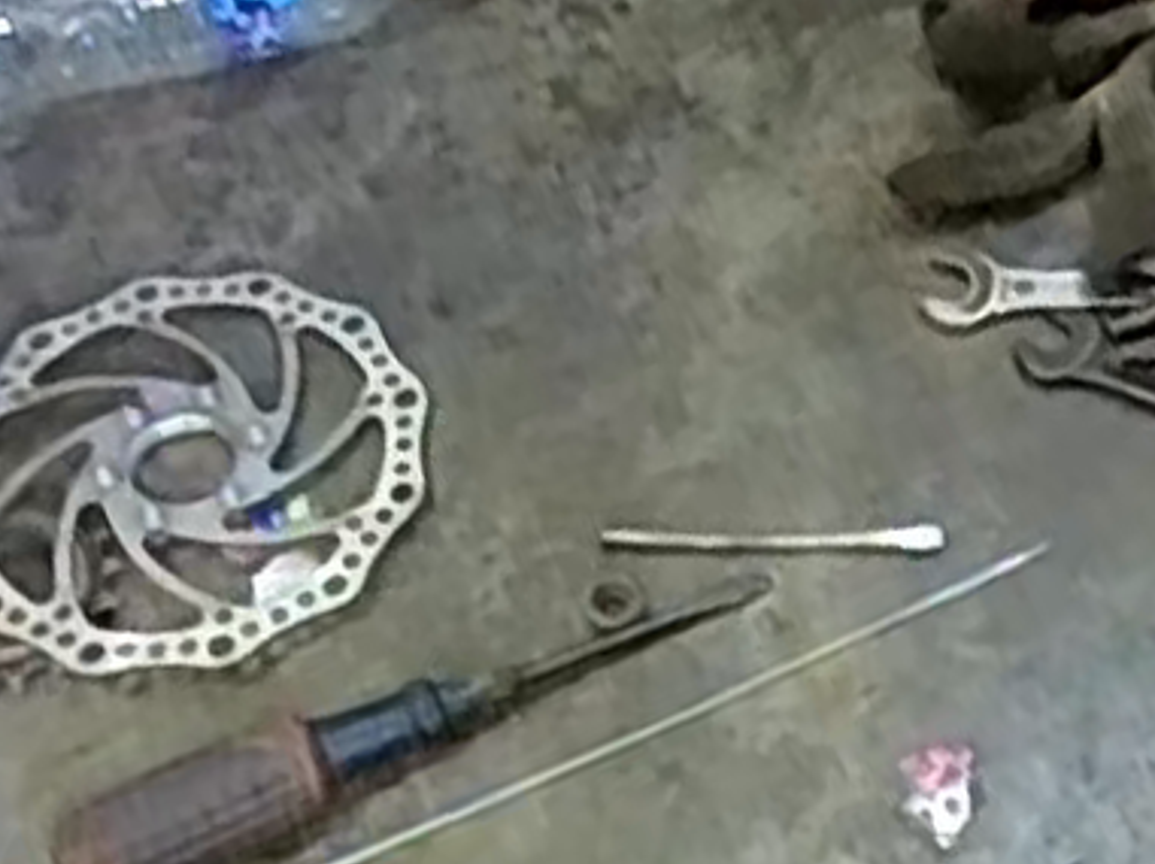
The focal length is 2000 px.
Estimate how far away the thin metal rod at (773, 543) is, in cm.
62.3
